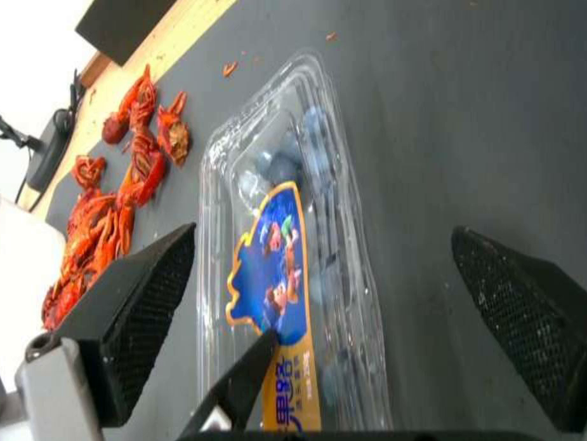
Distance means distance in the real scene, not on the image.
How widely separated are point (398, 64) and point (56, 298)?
15.62 inches

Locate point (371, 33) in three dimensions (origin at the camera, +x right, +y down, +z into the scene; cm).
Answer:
(5.3, -9.6, 20.9)

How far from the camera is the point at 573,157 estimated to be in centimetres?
12.3

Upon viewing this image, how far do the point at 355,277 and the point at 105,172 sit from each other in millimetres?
410

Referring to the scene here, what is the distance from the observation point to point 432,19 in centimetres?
18.3

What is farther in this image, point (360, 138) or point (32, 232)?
point (32, 232)

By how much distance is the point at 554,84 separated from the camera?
0.441 feet

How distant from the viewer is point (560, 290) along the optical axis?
0.257 ft

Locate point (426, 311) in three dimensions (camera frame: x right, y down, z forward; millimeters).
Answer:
(61, 31, 141)

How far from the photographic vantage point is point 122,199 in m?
0.34

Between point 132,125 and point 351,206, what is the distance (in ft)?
1.06

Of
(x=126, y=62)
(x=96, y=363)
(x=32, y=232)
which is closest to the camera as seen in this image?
(x=96, y=363)

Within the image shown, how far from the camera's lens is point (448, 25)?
0.17 meters

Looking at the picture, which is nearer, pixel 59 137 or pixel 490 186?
pixel 490 186

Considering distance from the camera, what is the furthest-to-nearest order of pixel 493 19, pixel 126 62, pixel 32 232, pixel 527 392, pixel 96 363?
pixel 126 62, pixel 32 232, pixel 493 19, pixel 527 392, pixel 96 363

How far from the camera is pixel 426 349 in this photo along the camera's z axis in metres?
0.14

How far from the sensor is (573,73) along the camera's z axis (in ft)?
0.43

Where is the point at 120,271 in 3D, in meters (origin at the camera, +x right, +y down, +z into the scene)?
(-0.049, 0.011, 0.087)

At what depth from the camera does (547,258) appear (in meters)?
0.12

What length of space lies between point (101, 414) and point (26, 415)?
15 millimetres

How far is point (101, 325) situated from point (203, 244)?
0.18 m

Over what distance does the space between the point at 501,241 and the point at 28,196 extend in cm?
88.5

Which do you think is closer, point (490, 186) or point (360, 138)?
point (490, 186)
